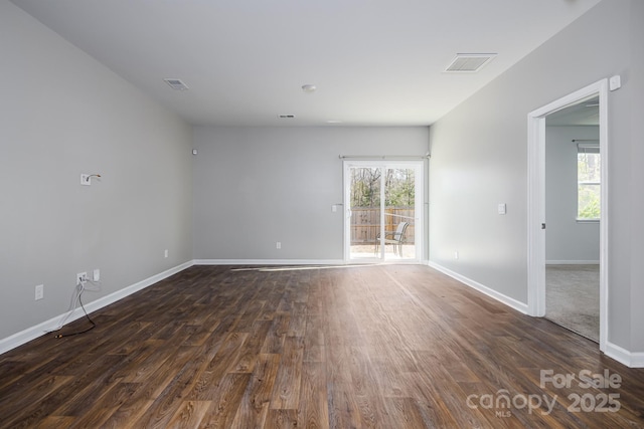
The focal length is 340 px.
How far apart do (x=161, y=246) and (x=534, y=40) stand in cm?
525

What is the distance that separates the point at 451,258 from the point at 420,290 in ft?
4.25

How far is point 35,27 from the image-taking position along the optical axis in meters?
2.76

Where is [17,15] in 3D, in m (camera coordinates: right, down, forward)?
(-2.35, -1.54, 2.59)

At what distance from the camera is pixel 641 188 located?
2.24 metres

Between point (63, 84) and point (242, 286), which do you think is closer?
point (63, 84)

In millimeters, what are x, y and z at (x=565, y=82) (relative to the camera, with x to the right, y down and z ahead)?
(2094, -1136, 2893)

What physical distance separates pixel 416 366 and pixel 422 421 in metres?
0.60

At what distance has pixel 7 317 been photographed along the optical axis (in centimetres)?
250

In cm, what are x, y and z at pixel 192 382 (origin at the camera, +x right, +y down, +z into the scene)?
(-79, 102, 204)

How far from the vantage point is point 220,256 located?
637 cm

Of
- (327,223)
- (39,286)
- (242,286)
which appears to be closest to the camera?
(39,286)

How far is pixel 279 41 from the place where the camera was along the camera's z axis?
123 inches

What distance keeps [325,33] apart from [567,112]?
4537mm

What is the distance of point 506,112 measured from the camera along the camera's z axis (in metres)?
3.79

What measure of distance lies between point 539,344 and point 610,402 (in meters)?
0.82

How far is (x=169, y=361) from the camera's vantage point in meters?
2.33

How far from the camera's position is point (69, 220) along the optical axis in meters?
3.16

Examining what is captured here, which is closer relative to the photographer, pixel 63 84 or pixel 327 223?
pixel 63 84

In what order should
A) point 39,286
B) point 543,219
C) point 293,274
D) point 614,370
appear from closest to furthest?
point 614,370
point 39,286
point 543,219
point 293,274

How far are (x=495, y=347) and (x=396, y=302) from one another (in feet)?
4.34

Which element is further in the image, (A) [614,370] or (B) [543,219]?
(B) [543,219]

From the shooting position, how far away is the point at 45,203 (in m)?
2.87
